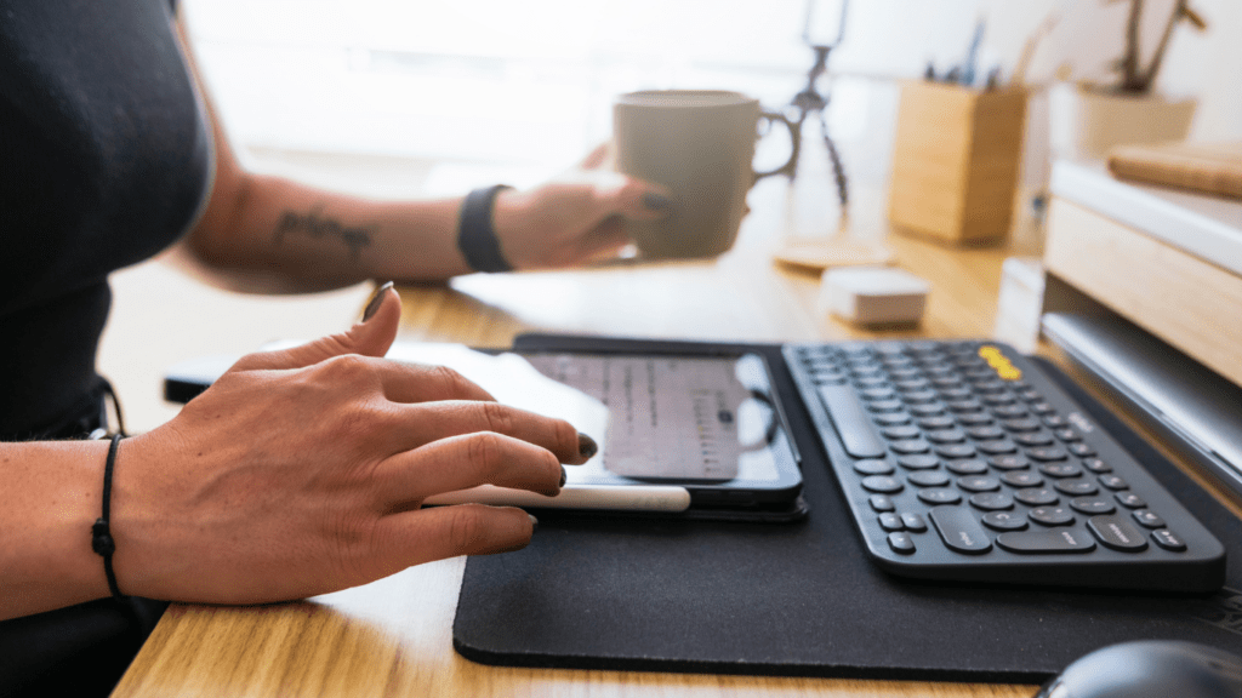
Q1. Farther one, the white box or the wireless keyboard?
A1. Looks like the white box.

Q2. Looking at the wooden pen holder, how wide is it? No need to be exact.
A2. Approximately 95 mm.

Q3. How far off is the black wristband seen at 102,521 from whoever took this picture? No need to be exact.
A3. I'd say 367 mm.

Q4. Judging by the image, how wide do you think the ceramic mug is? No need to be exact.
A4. About 87 mm, judging by the image.

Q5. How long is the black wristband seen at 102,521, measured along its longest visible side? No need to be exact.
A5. My estimate is 56 mm.

